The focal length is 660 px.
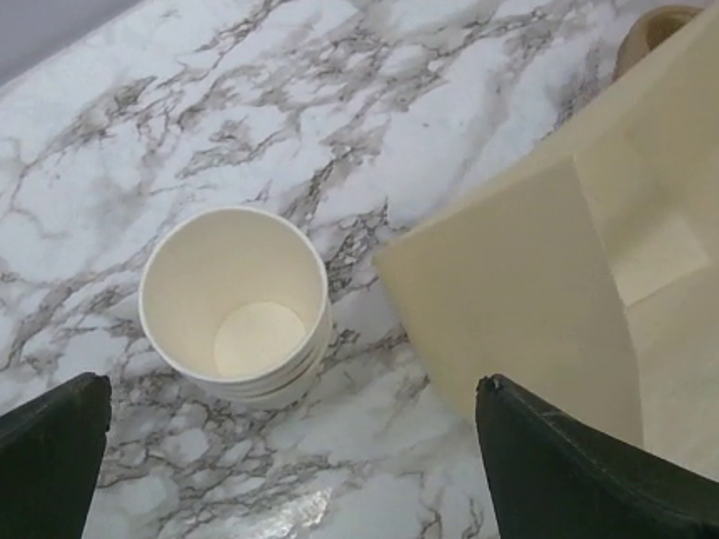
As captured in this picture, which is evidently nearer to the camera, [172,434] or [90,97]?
[172,434]

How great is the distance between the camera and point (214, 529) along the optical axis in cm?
41.0

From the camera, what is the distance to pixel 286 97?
1.773ft

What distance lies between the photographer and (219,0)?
22.83 inches

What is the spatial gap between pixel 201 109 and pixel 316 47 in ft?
0.365

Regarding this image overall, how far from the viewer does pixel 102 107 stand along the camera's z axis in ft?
1.756

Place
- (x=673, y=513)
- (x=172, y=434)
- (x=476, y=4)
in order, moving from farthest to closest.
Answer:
(x=476, y=4) > (x=172, y=434) > (x=673, y=513)

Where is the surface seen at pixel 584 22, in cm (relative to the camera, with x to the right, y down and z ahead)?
(18.9, -20.7, 57.2)

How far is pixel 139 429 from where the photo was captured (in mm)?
434

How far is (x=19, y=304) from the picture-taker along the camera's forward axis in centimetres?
46.8

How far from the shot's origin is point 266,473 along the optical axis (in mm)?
425

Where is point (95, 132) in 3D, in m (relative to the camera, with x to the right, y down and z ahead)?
(-0.215, -0.112, 0.526)

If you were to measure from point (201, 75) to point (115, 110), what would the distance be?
0.076m

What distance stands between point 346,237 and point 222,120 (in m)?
0.145

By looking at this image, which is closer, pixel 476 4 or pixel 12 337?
pixel 12 337

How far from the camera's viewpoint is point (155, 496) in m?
0.418

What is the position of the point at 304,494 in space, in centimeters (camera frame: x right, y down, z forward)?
(-3.6, 14.8, 42.0)

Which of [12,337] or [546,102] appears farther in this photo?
[546,102]

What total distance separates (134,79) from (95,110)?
0.042 meters

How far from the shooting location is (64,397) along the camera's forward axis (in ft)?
0.395

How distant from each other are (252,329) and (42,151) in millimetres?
260

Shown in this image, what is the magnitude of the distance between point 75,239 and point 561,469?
46.5 cm

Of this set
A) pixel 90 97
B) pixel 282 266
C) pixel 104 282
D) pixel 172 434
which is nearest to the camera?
pixel 282 266
